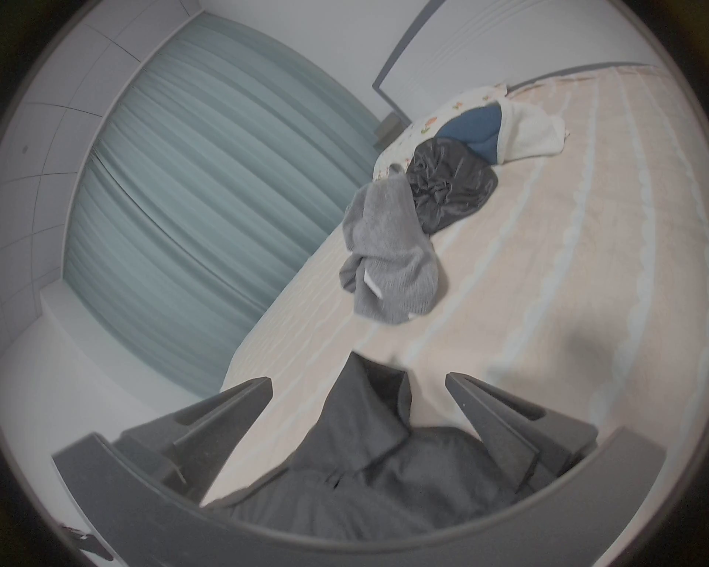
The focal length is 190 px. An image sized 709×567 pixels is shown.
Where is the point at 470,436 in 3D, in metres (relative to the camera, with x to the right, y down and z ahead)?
(0.078, 0.101, 0.093)

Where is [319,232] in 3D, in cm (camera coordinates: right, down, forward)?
(-24.5, -37.4, 134.6)

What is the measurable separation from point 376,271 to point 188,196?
62.67 inches

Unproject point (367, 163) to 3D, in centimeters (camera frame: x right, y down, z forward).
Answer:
(10.8, -91.1, 129.9)

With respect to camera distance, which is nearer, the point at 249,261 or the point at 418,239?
the point at 418,239

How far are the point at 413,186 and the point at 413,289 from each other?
0.199m

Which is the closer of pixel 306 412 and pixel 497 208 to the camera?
pixel 497 208

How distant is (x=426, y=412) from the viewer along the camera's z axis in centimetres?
13.2

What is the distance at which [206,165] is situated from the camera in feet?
3.261

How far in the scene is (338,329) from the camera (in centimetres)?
32.4

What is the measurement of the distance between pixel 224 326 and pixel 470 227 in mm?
1805

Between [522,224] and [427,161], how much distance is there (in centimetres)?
19.4

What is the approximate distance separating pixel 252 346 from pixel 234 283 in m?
0.727

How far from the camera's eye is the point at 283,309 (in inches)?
30.38

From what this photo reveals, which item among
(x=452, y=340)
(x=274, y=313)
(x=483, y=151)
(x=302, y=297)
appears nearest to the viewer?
(x=452, y=340)

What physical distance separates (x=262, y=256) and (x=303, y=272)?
56.0 cm

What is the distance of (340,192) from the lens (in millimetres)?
1277

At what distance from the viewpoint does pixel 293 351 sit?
414 mm

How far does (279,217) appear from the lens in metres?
1.247

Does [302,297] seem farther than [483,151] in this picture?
Yes

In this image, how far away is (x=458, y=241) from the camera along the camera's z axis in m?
0.231

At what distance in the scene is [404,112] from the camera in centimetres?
87.3

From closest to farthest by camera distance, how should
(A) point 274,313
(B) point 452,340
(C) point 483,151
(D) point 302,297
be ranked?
(B) point 452,340 < (C) point 483,151 < (D) point 302,297 < (A) point 274,313
